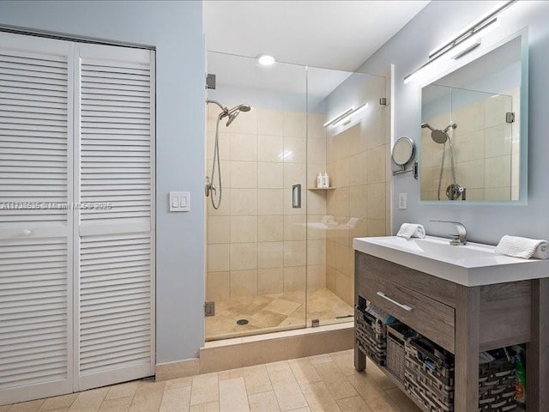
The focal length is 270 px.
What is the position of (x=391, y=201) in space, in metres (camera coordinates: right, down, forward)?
(0.92, -0.04, 2.15)

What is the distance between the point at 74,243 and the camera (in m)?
1.50

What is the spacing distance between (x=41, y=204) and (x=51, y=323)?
64cm

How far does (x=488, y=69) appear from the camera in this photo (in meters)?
1.42

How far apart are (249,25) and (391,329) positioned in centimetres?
221

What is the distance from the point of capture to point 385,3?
1795 mm

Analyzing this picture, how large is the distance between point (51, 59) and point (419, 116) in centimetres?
222

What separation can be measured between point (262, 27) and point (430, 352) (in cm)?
227

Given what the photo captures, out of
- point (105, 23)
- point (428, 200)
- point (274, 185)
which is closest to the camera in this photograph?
point (105, 23)

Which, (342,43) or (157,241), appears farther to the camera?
(342,43)

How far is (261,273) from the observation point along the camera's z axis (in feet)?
7.22

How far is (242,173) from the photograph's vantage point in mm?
2080

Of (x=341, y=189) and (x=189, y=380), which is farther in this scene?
(x=341, y=189)

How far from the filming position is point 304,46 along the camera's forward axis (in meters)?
2.31

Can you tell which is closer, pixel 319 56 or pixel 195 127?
pixel 195 127

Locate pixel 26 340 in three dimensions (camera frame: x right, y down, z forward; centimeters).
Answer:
(-131, 71, 144)

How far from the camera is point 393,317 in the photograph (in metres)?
1.48

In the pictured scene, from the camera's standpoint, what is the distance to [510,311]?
1.06 meters

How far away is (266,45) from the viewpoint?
2281 millimetres

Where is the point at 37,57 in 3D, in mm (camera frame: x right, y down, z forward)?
(-1242, -775, 1436)

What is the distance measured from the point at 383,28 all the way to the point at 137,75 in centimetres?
177

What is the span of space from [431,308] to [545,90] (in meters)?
1.07

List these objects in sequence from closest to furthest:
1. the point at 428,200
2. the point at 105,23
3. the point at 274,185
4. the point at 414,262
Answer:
the point at 414,262
the point at 105,23
the point at 428,200
the point at 274,185
